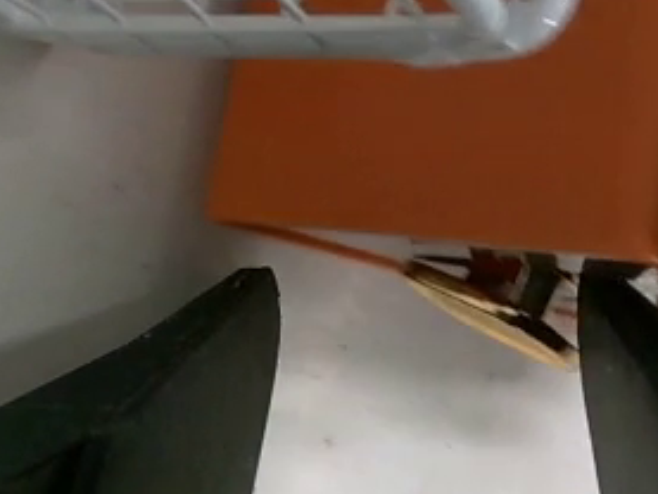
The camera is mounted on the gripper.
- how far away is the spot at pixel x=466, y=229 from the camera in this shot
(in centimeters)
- Roughly 11.1 centimeters
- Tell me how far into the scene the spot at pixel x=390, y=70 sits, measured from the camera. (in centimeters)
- Roughly 12.3 centimeters
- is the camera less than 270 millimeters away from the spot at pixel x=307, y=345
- Yes
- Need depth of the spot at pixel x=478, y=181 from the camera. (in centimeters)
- Roughly 11.1 centimeters
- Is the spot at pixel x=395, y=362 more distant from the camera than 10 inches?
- No
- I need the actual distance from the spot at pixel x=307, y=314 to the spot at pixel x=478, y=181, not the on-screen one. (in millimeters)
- Roughly 66 millimeters
